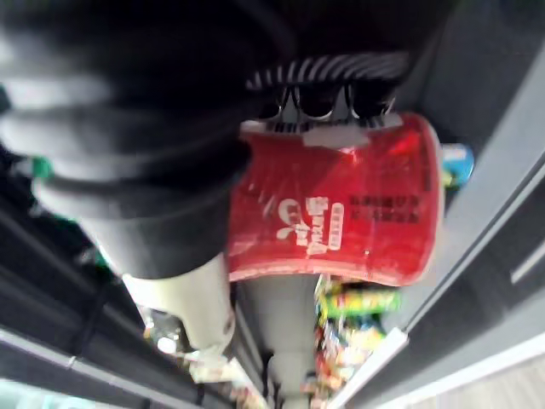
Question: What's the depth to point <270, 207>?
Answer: 10.0 centimetres

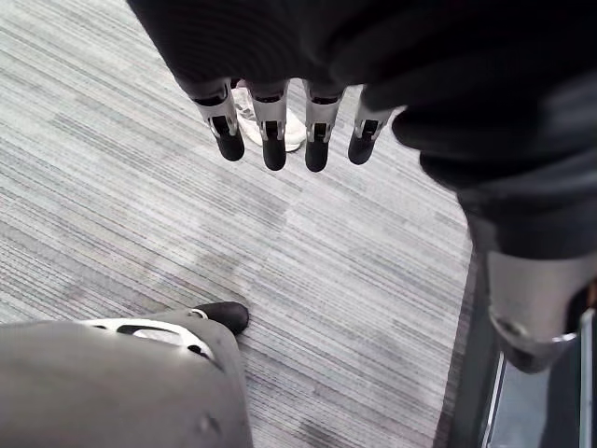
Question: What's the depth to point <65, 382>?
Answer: 13.0 centimetres

